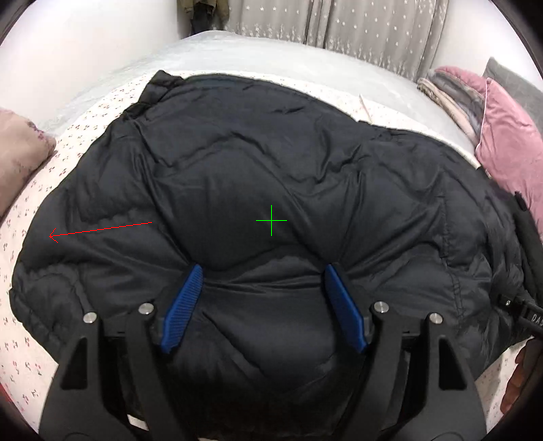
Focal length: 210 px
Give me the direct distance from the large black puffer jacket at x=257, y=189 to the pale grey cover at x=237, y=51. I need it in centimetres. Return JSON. {"answer_cm": 81.0}
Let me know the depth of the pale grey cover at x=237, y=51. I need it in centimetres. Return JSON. {"answer_cm": 61.9}
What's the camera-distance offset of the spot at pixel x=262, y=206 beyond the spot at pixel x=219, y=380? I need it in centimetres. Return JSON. {"answer_cm": 3.9}
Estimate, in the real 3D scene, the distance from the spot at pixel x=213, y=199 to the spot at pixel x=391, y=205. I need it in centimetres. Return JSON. {"answer_cm": 11.3}
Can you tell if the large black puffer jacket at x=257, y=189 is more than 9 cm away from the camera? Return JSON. {"answer": true}
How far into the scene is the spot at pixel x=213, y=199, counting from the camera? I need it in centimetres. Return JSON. {"answer_cm": 11.5}
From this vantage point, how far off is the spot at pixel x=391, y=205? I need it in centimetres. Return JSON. {"answer_cm": 12.0}
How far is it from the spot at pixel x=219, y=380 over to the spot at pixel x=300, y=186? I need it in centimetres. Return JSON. {"answer_cm": 11.6}
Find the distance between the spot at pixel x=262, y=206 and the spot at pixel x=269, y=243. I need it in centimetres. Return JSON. {"answer_cm": 2.1}
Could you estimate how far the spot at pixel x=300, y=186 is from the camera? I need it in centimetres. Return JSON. {"answer_cm": 12.2}
